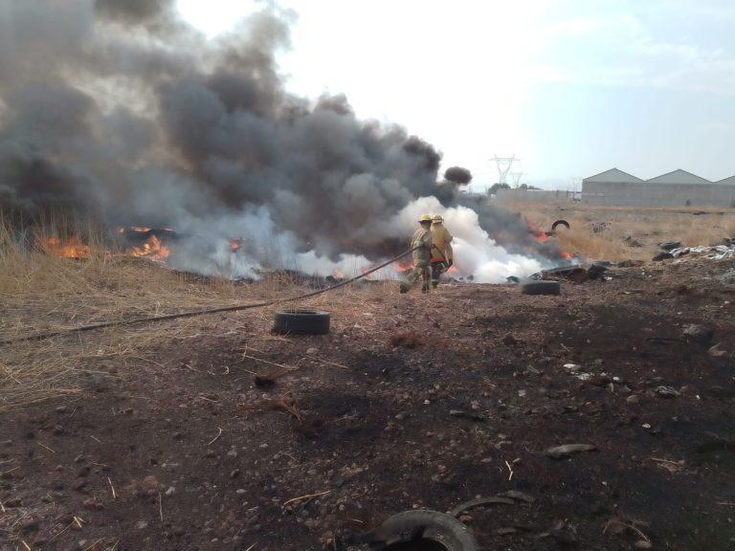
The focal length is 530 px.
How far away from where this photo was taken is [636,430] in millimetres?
3096

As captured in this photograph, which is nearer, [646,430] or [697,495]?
[697,495]

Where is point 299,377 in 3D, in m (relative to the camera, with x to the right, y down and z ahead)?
(-0.52, 0.78, 4.03)

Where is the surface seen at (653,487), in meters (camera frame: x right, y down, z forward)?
(1.37, 1.02, 2.54)

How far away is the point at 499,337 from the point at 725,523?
9.74ft

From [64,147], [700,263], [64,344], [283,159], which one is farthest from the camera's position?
[283,159]

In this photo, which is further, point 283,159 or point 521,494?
point 283,159

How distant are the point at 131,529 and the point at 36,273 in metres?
4.97

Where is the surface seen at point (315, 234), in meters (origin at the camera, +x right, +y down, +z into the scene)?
(-1.51, -1.18, 15.26)

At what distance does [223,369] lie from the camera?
4.12 meters

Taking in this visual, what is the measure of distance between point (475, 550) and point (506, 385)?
192 cm

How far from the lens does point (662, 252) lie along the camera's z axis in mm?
14648

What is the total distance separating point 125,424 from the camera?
323cm

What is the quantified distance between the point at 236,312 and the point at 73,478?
3.19m

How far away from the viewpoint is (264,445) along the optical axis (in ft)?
10.0

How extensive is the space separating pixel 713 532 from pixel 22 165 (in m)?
14.3

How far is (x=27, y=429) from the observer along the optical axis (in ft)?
10.2

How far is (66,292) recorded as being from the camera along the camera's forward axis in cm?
606

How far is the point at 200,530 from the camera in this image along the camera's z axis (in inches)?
93.3

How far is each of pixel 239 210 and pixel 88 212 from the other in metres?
3.87

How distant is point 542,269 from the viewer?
13812mm

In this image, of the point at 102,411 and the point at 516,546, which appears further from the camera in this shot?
the point at 102,411

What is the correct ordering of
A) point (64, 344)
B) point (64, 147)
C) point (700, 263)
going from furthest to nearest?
point (64, 147) > point (700, 263) > point (64, 344)
